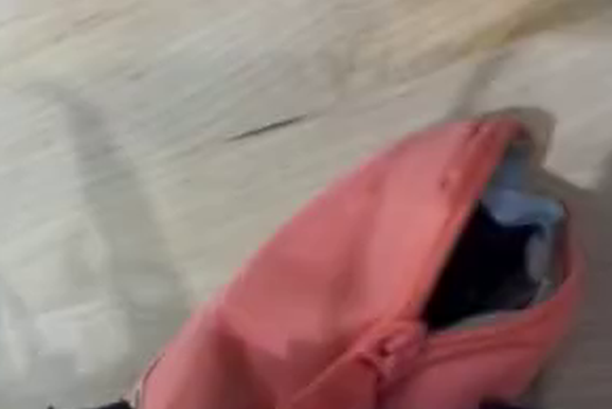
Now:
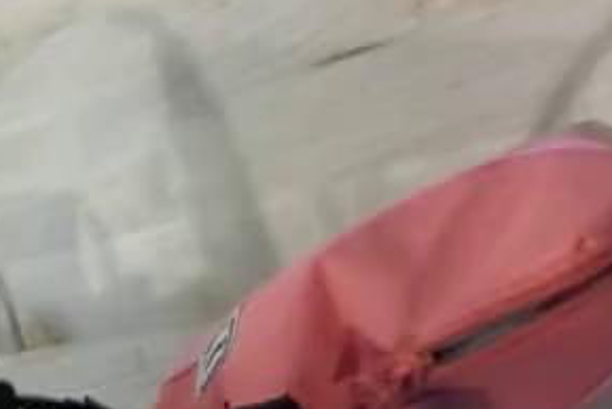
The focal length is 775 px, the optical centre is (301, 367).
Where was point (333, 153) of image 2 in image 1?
[258, 228]
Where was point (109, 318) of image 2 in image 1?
[32, 399]
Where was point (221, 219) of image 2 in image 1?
[145, 295]
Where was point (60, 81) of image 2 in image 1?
out of view
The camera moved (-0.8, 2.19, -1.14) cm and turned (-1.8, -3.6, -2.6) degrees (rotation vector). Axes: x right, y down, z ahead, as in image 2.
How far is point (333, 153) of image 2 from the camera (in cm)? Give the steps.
Match in image 1: (258, 228)
Lens distortion: small
Without the rotation = (258, 228) rotated by (1.8, 3.6, 2.6) degrees = (314, 202)
Shift in y = 202 - 153 = 49 px
Pixels from centre = 202 - 367 = -165 px
Depth = (focal length * move down - pixels from centre * move ahead) / shift = (775 * 2.19 - (-165) * (-1.14)) / 49 = (1697.25 - 188.1) / 49 = 1509.15 / 49 = 30.8 cm
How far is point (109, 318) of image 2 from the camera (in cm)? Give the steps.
Match in image 1: (32, 399)
Lens distortion: small
Without the rotation = (32, 399) rotated by (1.8, 3.6, 2.6) degrees = (85, 363)
Shift in y = 363 - 318 = 45 px
Pixels from centre = 363 - 367 = -4 px
Depth = (focal length * move down - pixels from centre * move ahead) / shift = (775 * 2.19 - (-4) * (-1.14)) / 45 = (1697.25 - 4.56) / 45 = 1692.69 / 45 = 37.6 cm
